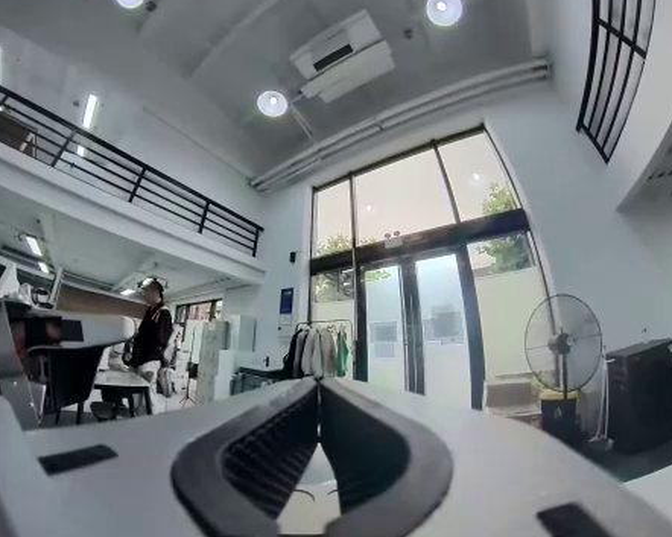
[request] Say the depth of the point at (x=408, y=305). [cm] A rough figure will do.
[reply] Roughly 318 centimetres
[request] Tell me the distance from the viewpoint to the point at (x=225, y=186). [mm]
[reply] Roughly 4318 millimetres
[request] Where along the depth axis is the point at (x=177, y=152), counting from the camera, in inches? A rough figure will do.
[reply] Roughly 134 inches
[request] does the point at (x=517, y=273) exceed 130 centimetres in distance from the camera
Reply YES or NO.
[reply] YES
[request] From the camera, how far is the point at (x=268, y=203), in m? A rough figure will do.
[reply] Roughly 5.21 metres
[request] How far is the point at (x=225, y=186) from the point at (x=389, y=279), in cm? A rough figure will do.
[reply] Roughly 376 centimetres
